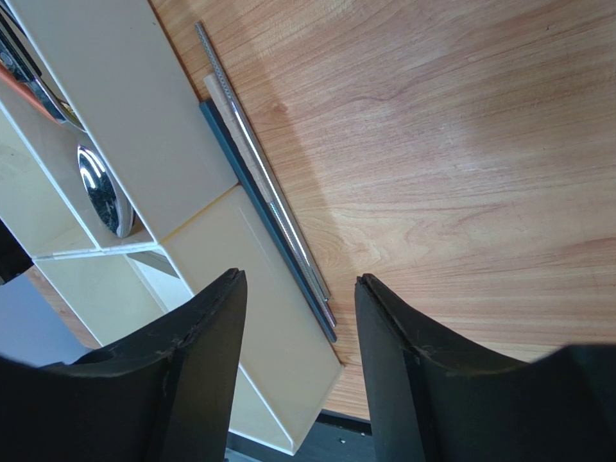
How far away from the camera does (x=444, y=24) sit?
0.509ft

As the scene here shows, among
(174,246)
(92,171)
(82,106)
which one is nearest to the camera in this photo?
(82,106)

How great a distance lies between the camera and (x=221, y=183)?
24.8cm

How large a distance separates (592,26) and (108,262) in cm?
40.8

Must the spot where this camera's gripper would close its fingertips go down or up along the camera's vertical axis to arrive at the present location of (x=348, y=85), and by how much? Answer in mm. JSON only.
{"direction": "up", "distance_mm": 84}

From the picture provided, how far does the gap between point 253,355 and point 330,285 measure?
0.067m

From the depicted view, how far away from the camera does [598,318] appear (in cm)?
18.8

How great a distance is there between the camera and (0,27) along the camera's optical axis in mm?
180

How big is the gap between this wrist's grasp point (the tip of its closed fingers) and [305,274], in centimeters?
13.1

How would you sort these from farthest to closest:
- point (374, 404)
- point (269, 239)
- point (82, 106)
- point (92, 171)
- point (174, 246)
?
1. point (269, 239)
2. point (92, 171)
3. point (174, 246)
4. point (82, 106)
5. point (374, 404)

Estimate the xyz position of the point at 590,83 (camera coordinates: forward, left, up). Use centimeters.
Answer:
(14.2, -9.7, 5.0)

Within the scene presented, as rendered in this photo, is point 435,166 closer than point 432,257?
Yes

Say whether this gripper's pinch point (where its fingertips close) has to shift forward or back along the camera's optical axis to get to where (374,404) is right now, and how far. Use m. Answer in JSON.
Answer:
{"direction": "back", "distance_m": 0.040}

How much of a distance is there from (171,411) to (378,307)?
56 millimetres

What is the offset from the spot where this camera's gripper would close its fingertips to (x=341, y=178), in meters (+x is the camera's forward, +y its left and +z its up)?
(0.072, -0.022, 0.045)

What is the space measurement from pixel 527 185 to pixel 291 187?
0.125 meters

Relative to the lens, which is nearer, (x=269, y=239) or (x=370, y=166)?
(x=370, y=166)

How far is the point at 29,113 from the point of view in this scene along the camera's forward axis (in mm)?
233

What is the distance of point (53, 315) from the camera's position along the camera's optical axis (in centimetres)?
78.2

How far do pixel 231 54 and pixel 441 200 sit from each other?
0.428 feet

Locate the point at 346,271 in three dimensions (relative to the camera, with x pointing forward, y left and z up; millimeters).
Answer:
(260, -24, -25)

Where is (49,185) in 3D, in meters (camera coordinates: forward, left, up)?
(0.371, 0.237, 0.041)

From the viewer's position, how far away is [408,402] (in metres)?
0.073

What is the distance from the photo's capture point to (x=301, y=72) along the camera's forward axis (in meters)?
0.199

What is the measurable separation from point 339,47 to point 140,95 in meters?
0.106

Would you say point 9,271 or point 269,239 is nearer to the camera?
point 269,239

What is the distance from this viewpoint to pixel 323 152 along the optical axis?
21.8 cm
